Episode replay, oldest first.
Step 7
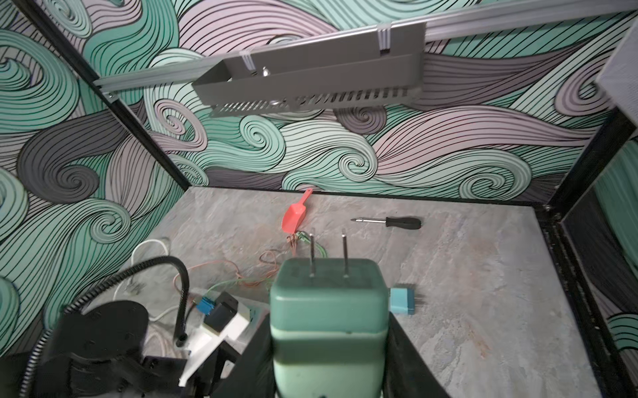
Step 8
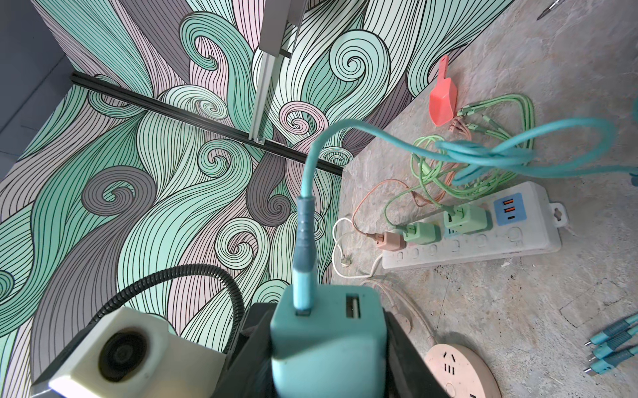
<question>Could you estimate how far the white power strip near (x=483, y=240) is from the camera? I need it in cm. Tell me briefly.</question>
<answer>About 30.7 cm.</answer>
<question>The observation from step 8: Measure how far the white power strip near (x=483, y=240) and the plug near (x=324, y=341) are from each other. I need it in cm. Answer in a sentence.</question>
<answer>My estimate is 31.8 cm.</answer>
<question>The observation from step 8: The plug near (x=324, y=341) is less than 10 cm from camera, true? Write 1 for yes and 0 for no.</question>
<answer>1</answer>
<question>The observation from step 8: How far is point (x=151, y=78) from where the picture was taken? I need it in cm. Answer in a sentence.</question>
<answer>Point (x=151, y=78) sits about 69.4 cm away.</answer>
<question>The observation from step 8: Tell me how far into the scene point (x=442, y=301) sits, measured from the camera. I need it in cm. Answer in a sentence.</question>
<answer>The depth is 37.6 cm.</answer>
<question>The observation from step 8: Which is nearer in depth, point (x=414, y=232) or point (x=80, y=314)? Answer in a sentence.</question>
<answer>Point (x=414, y=232) is closest.</answer>
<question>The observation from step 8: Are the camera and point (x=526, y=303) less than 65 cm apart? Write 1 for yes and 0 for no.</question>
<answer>1</answer>
